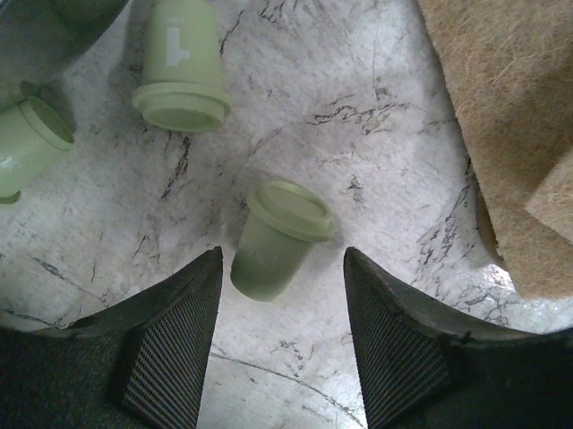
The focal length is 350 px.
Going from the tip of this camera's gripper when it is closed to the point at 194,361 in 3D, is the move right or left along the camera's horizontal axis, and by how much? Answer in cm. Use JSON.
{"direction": "left", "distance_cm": 2.2}

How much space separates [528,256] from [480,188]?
1.25 inches

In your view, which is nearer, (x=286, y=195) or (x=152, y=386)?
(x=152, y=386)

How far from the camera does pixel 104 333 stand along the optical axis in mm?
61

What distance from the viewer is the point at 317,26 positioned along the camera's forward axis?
0.476 ft

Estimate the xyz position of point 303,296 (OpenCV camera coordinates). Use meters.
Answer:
(0.007, 0.037, 0.165)

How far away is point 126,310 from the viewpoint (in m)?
0.083

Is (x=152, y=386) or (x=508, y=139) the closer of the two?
(x=152, y=386)

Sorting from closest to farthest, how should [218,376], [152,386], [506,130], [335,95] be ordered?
1. [152,386]
2. [506,130]
3. [335,95]
4. [218,376]

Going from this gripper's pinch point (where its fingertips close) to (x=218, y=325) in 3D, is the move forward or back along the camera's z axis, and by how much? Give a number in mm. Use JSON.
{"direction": "forward", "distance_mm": 21}

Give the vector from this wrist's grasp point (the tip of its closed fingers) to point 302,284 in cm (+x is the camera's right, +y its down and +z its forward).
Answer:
(1.2, 1.4, 1.5)

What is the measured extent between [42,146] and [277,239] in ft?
0.329

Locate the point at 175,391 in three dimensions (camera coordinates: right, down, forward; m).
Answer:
(-0.028, 0.044, 0.088)

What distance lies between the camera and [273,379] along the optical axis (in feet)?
0.569

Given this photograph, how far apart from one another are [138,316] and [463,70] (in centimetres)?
13.7

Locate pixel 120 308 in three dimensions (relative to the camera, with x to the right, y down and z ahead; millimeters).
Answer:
(-40, 22, 84)

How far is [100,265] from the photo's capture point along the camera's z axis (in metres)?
0.167

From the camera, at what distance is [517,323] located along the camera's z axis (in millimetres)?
163

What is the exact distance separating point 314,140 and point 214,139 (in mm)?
44

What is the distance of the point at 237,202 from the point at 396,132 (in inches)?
2.98

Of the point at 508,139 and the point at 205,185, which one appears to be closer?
the point at 508,139

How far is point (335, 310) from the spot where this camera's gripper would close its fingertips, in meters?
0.042

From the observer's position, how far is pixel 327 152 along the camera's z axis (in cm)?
15.4

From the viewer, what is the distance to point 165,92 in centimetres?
11.7

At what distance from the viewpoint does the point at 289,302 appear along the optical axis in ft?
0.545

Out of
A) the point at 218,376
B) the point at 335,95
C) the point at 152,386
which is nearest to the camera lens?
the point at 152,386

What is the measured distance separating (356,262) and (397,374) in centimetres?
5.0
